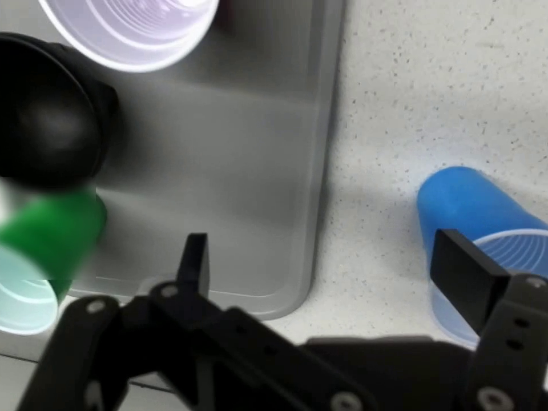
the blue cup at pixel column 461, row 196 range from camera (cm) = 29.8
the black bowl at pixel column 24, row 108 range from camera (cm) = 32.3
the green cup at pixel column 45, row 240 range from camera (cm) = 30.8
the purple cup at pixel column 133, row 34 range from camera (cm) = 23.2
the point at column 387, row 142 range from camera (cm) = 34.0
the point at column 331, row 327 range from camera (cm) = 45.1
